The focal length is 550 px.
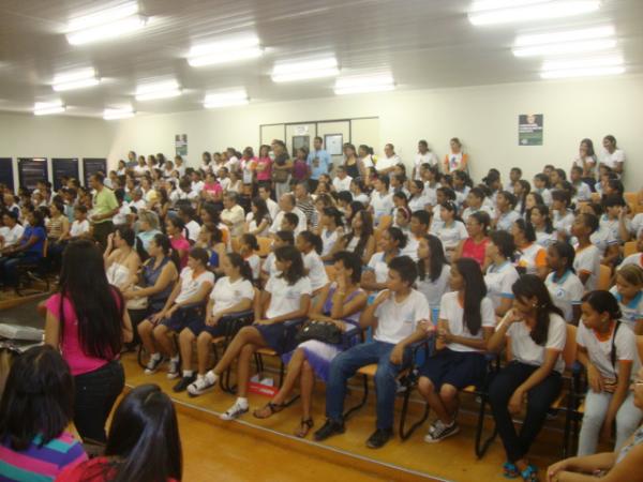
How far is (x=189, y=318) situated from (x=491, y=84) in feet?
26.7

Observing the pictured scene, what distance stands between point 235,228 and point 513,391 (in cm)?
497

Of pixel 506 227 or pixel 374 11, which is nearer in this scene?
pixel 374 11

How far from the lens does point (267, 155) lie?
11656 mm

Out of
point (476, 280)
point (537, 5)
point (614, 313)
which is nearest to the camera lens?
point (614, 313)

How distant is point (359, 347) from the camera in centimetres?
398

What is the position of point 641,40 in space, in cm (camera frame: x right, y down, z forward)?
(403, -253, 693)

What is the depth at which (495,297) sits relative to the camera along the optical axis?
4340mm

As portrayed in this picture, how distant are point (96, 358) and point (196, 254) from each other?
7.95 feet

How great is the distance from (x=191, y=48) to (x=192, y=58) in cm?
60

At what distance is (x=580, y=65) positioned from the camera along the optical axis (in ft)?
28.5

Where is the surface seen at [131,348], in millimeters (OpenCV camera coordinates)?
(-1979, 1121, 5719)

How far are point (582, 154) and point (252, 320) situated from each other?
7204 millimetres

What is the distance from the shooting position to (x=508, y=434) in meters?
3.25

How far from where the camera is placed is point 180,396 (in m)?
4.56

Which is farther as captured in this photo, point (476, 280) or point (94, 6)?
point (94, 6)

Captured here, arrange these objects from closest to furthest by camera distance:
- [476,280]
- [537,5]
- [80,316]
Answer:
[80,316]
[476,280]
[537,5]

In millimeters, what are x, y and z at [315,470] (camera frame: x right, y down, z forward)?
(-38, 1463, 3498)

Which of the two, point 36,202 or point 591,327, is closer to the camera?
point 591,327

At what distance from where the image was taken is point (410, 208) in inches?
331

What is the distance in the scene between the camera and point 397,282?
3914mm

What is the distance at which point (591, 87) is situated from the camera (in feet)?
32.5

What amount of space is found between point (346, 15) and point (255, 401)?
3.99 meters
